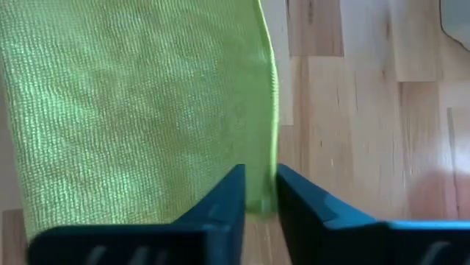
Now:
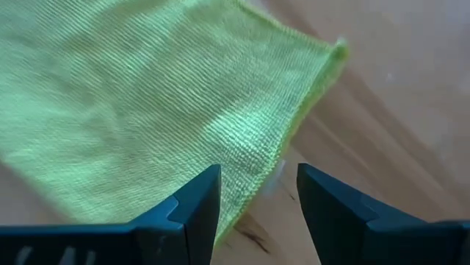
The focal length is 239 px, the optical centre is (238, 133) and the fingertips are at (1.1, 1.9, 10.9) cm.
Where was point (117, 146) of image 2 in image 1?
[106, 110]
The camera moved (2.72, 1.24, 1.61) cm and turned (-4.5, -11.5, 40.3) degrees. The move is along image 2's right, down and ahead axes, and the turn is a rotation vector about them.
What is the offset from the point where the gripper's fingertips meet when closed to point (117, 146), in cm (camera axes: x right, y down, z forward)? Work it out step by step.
Match in image 1: (106, 110)
Lens distortion: small
Corrected for the turn = (106, 110) rotated by (4.5, 11.5, -40.3) degrees = (169, 163)
Parallax in x = 169 - 117 = 52 px
Pixels from centre = 169 - 238 = -69 px
Depth = (focal length * move right - pixels from centre * move ahead) / parallax = (239 * 2.72 - (-69) * 1.61) / 52 = (650.08 - (-111.09)) / 52 = 761.17 / 52 = 14.6 cm
Right of the camera = (x - centre x) * depth / focal length = (117 - 238) * 14.6 / 239 = -7.4 cm
Down from the camera = (y - centre y) * depth / focal length = (146 - 133) * 14.6 / 239 = 0.8 cm
Offset = (right, down, depth) - fingertips = (-7.4, 0.8, 14.6) - (1.1, 1.9, 10.9) = (-8.5, -1.1, 3.7) cm
Between the fingers? no
